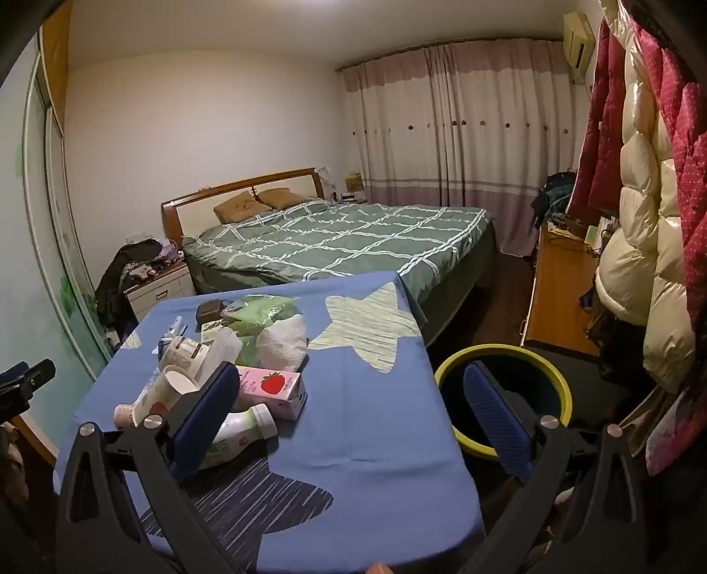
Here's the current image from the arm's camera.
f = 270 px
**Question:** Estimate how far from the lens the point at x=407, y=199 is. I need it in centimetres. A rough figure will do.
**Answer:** 320 centimetres

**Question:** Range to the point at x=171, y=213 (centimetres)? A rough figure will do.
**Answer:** 196 centimetres

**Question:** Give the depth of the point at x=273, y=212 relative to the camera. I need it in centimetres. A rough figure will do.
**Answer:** 241 centimetres

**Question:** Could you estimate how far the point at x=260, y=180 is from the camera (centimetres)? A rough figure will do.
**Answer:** 261 centimetres

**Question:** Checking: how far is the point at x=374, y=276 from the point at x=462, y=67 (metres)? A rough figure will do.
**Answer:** 3.04 metres

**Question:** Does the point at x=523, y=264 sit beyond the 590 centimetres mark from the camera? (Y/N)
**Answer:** N

